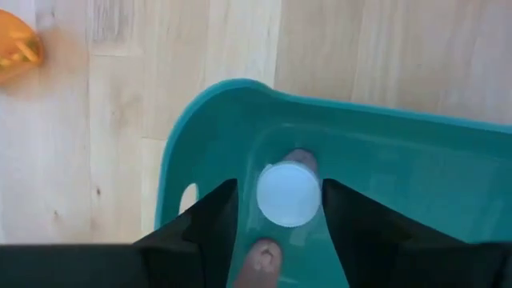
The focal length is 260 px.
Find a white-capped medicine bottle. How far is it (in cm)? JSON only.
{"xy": [289, 193], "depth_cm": 10.3}
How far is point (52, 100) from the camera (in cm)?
20.2
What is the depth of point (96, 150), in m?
0.199
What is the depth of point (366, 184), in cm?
15.6
